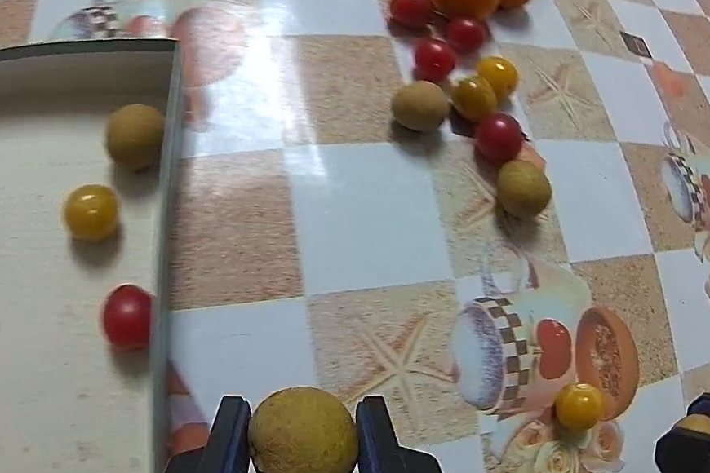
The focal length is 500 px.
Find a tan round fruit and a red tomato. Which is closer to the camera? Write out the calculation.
Tan round fruit: at (300, 430), depth ≈ 10.7 cm
Red tomato: at (128, 308), depth ≈ 16.9 cm
Comparison: 10.7 < 16.9
Answer: tan round fruit
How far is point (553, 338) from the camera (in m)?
0.205
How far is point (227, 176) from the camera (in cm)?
20.8
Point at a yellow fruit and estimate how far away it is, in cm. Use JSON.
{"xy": [92, 205], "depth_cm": 17.5}
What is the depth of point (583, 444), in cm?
19.4
